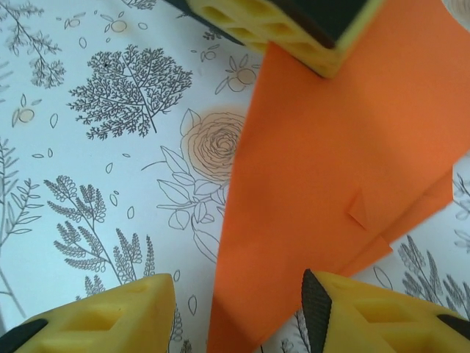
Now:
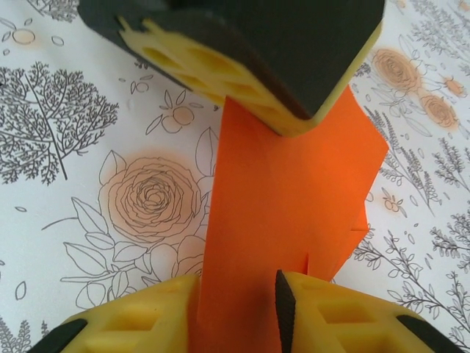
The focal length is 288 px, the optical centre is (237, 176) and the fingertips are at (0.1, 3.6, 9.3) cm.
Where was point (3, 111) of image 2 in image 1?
[109, 84]
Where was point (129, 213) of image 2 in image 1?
[205, 158]
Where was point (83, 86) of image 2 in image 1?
[164, 59]
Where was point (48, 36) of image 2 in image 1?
[135, 23]
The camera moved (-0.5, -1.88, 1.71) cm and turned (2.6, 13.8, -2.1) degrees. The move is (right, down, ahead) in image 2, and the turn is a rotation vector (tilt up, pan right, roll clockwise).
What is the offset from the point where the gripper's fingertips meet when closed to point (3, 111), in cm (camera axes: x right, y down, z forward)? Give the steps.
Same point in image 1: (109, 84)
Lens distortion: small
With the camera's turn undone = (109, 84) rotated by (-2.6, -13.8, 2.1) degrees = (21, 79)
Shift in y = 79 − 111 = -32 px
Pixels from centre = 79 − 176 = -97 px
Depth = (focal length × move down − pixels from centre × move ahead) ÷ shift = (288 × (-1.88) − (-97) × 1.71) ÷ (-32) = (-541.44 − (-165.87)) ÷ (-32) = -375.57 ÷ (-32) = 11.7 cm
Right of the camera ≈ -9.7 cm
Down from the camera ≈ -2.7 cm
Offset = (right, down, depth) − fingertips = (-9.7, -2.7, 11.7) − (0.1, 3.6, 9.3) = (-9.8, -6.3, 2.4) cm
If I closed now, would that point be between the fingertips? no
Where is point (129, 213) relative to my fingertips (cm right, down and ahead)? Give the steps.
Same point in image 1: (205, 158)
Lens distortion: small
With the camera's turn undone = (205, 158) rotated by (-2.6, -13.8, 2.1) degrees = (132, 168)
Shift in y = 168 − 213 = -45 px
Pixels from centre = 168 − 176 = -8 px
Depth = (focal length × move down − pixels from centre × move ahead) ÷ shift = (288 × (-1.88) − (-8) × 1.71) ÷ (-45) = (-541.44 − (-13.68)) ÷ (-45) = -527.76 ÷ (-45) = 11.7 cm
Right of the camera = (x − centre x) × depth ÷ focal length = (129 − 237) × 11.7 ÷ 288 = -4.4 cm
Down from the camera = (y − centre y) × depth ÷ focal length = (213 − 176) × 11.7 ÷ 288 = 1.5 cm
Offset = (right, down, depth) − fingertips = (-4.4, 1.5, 11.7) − (0.1, 3.6, 9.3) = (-4.5, -2.1, 2.4) cm
If I closed now, would that point be between the fingertips? no
